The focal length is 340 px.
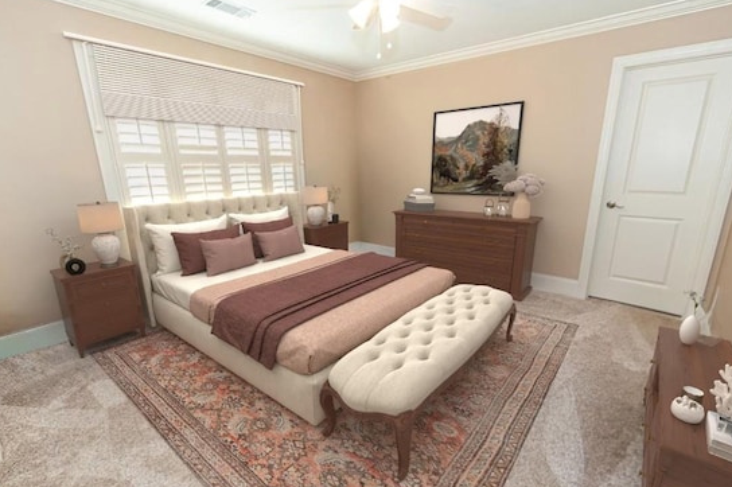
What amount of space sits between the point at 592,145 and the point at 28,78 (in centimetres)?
468

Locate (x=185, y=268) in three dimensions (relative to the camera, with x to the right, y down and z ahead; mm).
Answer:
(-1513, 214, 2929)

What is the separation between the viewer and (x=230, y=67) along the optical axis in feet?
11.8

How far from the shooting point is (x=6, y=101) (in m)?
2.52

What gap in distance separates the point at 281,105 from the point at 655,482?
435cm

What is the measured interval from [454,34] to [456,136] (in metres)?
1.08

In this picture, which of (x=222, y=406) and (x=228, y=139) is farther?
(x=228, y=139)

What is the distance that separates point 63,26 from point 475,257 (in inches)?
158

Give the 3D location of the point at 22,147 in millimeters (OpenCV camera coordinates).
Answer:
(-2480, -692, 2611)

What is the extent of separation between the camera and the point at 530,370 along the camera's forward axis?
231 cm

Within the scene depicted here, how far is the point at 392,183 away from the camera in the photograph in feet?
15.9

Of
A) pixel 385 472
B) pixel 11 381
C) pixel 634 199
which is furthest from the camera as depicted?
pixel 634 199

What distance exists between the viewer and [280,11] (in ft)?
9.62

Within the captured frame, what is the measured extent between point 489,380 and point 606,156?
247 centimetres

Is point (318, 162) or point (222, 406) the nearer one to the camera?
point (222, 406)

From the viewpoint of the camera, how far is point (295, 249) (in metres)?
3.48

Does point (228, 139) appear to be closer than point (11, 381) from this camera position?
No

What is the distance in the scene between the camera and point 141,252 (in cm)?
305

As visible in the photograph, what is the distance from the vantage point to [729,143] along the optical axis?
2.59 meters

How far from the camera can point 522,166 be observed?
3.67 metres

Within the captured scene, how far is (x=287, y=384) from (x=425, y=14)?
2.39m

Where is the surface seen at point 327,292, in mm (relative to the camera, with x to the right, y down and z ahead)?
(-266, 352, 2413)

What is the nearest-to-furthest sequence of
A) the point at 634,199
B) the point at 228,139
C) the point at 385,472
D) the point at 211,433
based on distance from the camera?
the point at 385,472 → the point at 211,433 → the point at 634,199 → the point at 228,139
